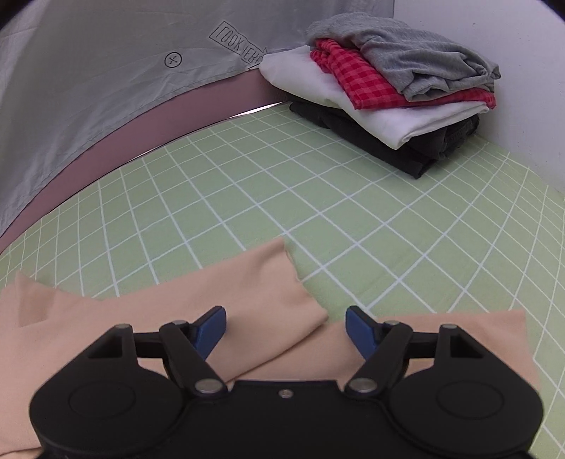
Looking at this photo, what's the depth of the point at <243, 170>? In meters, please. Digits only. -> 0.293
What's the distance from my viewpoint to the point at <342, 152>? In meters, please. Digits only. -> 0.312
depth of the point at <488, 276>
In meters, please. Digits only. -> 0.183
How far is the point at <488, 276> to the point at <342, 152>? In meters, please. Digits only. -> 0.223
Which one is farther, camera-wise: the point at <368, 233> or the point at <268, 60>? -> point at <268, 60>
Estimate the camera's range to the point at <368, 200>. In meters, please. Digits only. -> 0.250
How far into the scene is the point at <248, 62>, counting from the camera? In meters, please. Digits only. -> 0.374
